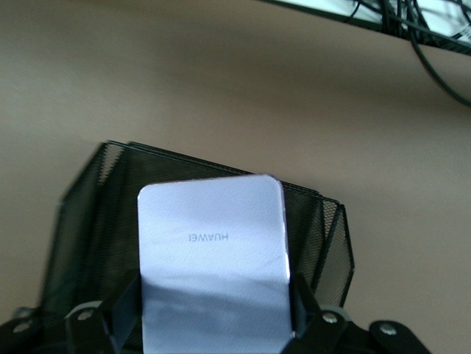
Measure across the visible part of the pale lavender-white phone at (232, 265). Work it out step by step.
Physical size ≈ 7.3 cm
Edge pixels: (140, 269), (290, 263)
Apparent size = √((290 − 140)² + (269 − 263)²) = 150 px
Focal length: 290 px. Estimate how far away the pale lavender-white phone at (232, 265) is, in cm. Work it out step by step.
Depth = focal length × physical size ÷ apparent size = 290 × 7.3 ÷ 150 = 14.1 cm
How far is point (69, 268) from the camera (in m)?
0.250
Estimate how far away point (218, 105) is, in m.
0.337
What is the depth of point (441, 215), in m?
0.382
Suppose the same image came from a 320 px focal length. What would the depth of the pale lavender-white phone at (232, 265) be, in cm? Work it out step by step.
Depth = focal length × physical size ÷ apparent size = 320 × 7.3 ÷ 150 = 15.6 cm
